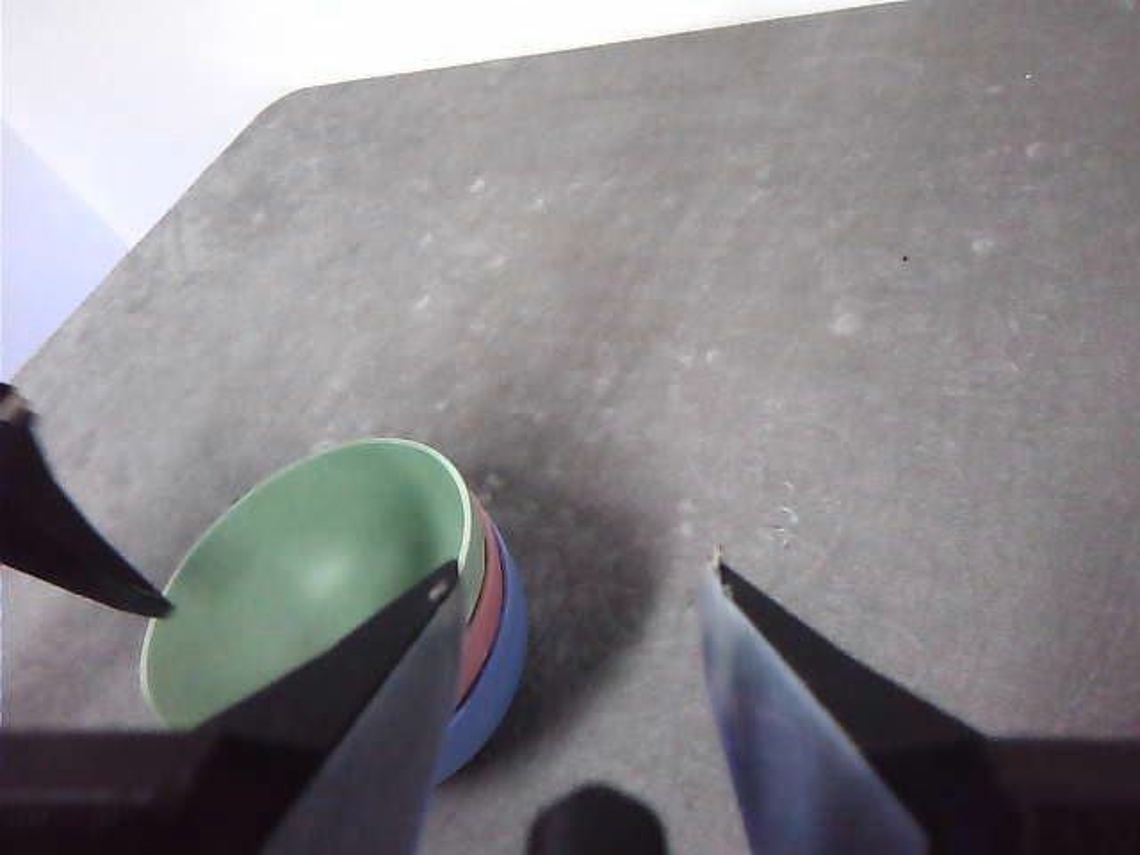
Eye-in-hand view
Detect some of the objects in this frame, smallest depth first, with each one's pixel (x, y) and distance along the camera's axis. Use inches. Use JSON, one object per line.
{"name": "blue bowl", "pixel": [481, 713], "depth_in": 13.0}
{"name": "green bowl", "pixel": [335, 537], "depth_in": 15.9}

